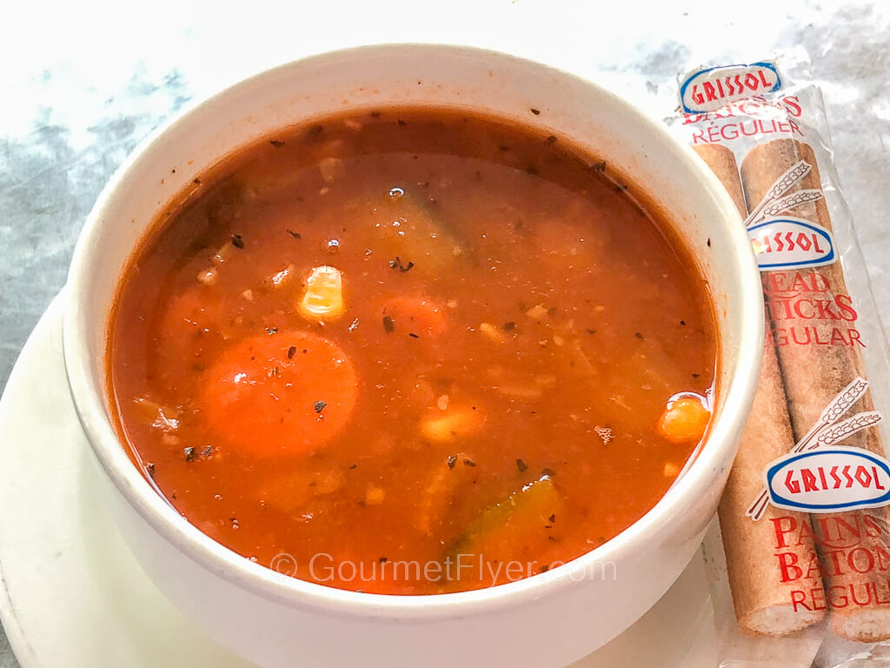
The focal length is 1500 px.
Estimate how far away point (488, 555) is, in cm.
25.6
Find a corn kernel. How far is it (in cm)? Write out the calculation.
Position in the image: (323, 294)
Edges: (316, 319), (330, 266)
Size in the image = √((330 − 316)² + (319 − 266)²) = 55 px
Physical size ≈ 1.0 cm
Distance = focal length × physical size / size in the image = 1500 × 1.0 / 55 = 27.3 cm
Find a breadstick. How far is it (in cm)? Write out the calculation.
Position in the image: (767, 536)
Edges: (724, 148), (777, 632)
Size in the image = √((777 − 724)² + (632 − 148)²) = 487 px
Physical size ≈ 8.8 cm
Distance = focal length × physical size / size in the image = 1500 × 8.8 / 487 = 27.1 cm
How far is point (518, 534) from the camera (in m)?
0.259
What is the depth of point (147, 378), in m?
0.276
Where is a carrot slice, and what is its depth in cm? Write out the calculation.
Position in the image: (279, 393)
Edges: (198, 407), (355, 380)
Size in the image = √((355 − 198)² + (407 − 380)²) = 159 px
Physical size ≈ 2.9 cm
Distance = focal length × physical size / size in the image = 1500 × 2.9 / 159 = 27.4 cm
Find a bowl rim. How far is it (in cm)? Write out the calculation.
Position in the image: (409, 604)
Edges: (78, 417), (756, 374)
Size in the image = √((756 − 78)² + (417 − 374)²) = 679 px
Physical size ≈ 10.8 cm
Distance = focal length × physical size / size in the image = 1500 × 10.8 / 679 = 23.9 cm
